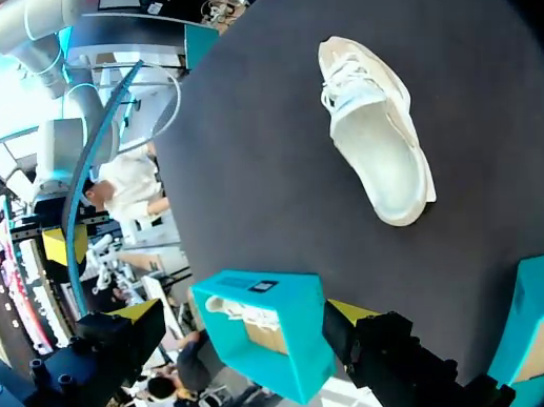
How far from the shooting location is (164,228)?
1846 millimetres

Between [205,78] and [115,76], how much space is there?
2.542m

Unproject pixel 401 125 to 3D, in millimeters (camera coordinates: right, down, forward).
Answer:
(142, -85, 202)

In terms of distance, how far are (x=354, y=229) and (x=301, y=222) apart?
0.115 metres

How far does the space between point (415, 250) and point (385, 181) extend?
147mm

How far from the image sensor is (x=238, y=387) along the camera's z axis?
3.099m

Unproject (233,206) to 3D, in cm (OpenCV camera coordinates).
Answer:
(-10.4, 0.8, 59.2)

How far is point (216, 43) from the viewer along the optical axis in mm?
487

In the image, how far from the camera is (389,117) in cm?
19.7

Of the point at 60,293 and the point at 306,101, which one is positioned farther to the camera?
the point at 60,293

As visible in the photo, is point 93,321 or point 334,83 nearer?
point 93,321

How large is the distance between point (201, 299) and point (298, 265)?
334mm

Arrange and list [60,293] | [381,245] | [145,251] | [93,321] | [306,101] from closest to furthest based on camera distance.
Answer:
1. [93,321]
2. [381,245]
3. [306,101]
4. [145,251]
5. [60,293]

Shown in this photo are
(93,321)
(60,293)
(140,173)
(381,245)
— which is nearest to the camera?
(93,321)

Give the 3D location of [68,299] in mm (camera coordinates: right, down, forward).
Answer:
(-5949, 2780, 4048)

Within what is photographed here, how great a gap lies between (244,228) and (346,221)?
28.8 cm

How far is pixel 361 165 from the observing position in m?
0.259

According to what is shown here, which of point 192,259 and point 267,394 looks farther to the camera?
point 267,394

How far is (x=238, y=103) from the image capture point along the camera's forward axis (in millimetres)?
491

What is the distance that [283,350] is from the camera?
0.576 m

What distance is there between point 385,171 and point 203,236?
63.7 centimetres

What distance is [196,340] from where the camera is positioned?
1.401 m

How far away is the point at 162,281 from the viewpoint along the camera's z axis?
1838mm
